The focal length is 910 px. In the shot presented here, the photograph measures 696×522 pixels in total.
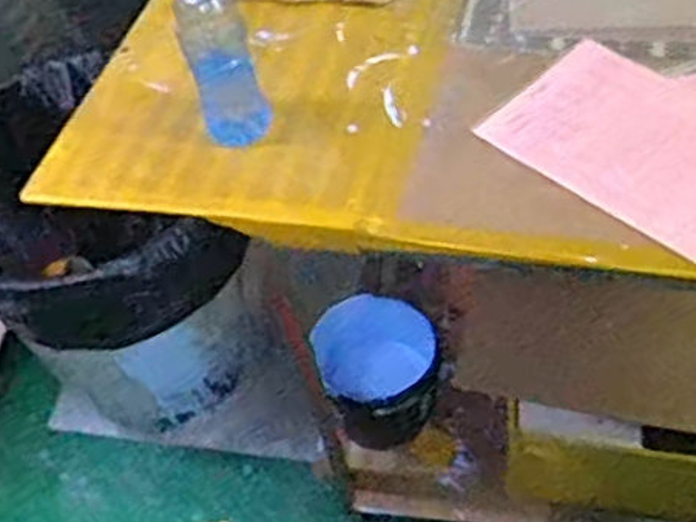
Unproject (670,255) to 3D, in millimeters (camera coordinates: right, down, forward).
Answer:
(314, -5, 857)

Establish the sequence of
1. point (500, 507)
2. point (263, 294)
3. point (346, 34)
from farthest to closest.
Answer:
point (263, 294) → point (500, 507) → point (346, 34)

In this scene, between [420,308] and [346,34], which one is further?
[420,308]

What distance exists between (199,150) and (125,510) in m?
0.935

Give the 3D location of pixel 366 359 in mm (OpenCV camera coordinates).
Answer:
(34, 161, 1522)

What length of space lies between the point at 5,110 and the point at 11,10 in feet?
1.389

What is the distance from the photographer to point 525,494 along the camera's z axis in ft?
4.755

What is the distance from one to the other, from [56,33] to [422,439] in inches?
49.98

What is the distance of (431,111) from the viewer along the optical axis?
1026 millimetres

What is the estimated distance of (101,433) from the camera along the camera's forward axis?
178.1 cm

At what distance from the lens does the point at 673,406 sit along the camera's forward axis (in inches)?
53.11

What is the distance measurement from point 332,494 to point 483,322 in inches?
15.74

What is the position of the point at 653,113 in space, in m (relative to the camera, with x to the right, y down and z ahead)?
(0.346, -0.167, 0.992)

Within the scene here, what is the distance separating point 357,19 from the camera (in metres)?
1.160

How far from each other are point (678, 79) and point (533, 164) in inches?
9.25

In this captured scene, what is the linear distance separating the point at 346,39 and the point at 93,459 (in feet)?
3.322

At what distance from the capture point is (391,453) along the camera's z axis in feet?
5.046

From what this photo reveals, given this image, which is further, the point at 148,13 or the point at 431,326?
the point at 431,326

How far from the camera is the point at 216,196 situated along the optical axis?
39.01 inches

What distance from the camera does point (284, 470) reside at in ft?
5.298

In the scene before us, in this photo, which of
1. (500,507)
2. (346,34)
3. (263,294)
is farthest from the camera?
(263,294)

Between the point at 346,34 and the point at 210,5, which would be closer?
the point at 210,5

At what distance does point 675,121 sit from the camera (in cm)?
98.8
